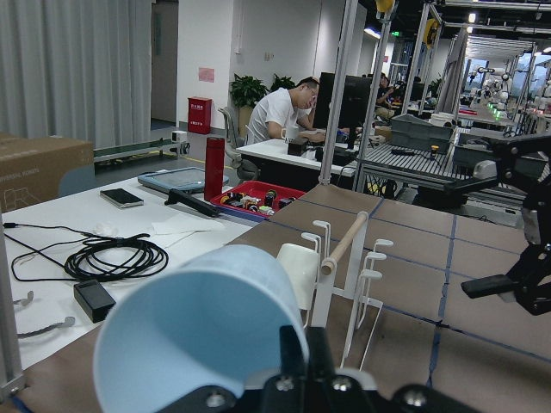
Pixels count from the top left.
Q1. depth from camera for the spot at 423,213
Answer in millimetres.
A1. It's 1298 millimetres away.

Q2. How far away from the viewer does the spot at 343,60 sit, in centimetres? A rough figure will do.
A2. About 133 centimetres.

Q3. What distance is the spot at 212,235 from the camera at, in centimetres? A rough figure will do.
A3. Looks like 114 centimetres.

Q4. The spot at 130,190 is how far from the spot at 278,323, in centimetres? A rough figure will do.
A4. Somewhere around 132 centimetres.

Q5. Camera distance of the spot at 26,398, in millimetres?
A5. Estimated at 469 millimetres.

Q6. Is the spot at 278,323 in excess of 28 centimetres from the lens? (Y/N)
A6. N

